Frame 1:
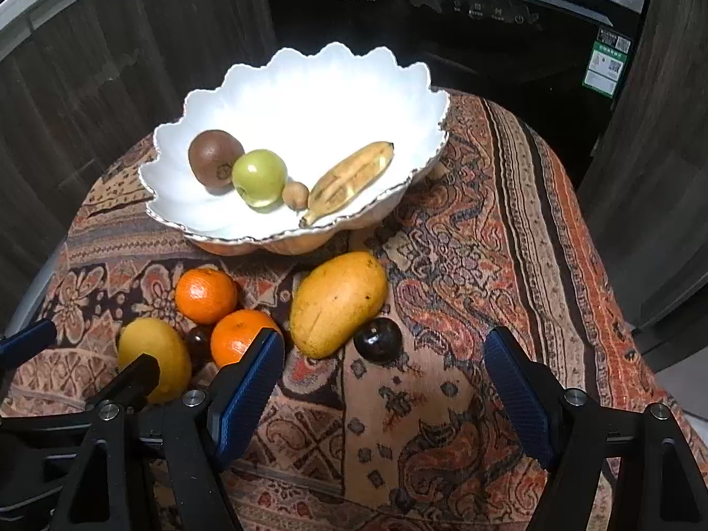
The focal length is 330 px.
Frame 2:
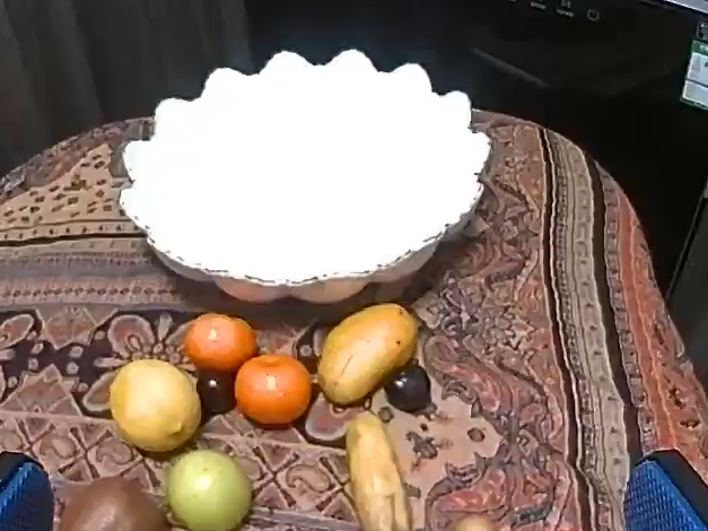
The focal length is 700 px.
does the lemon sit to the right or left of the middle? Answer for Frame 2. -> left
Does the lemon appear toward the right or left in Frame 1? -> left
